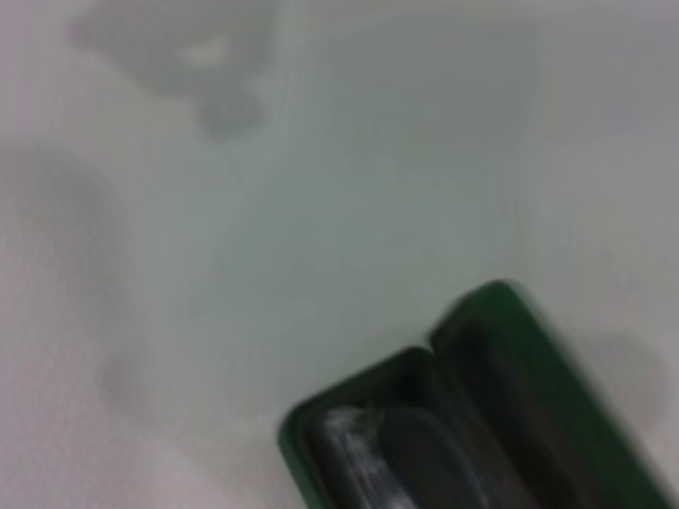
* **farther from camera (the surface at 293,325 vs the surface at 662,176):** The surface at 662,176.
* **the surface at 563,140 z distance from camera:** 30.8 cm.
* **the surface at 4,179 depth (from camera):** 25.6 cm.
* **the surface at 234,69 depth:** 29.3 cm.
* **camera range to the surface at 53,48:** 28.0 cm.
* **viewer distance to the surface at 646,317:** 28.1 cm.
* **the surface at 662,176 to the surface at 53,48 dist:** 28.4 cm.
